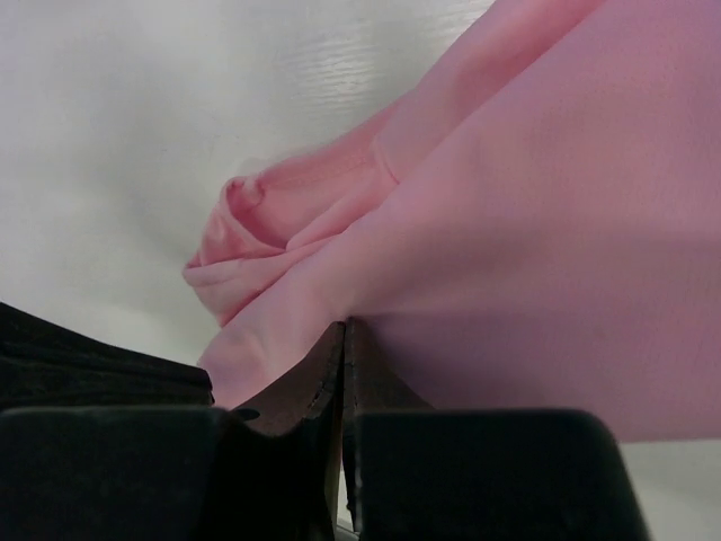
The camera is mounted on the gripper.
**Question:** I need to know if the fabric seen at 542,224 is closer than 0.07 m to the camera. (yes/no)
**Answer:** no

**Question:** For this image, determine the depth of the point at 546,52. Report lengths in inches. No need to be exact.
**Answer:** Depth: 4 in.

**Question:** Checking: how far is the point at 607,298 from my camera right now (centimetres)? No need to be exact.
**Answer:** Approximately 12 cm.

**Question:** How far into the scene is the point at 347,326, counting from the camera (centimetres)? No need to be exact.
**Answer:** I'd estimate 14 cm.

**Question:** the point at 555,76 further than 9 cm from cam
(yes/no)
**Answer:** yes

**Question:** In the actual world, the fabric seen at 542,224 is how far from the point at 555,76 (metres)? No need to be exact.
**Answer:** Around 0.04 m, point to point.

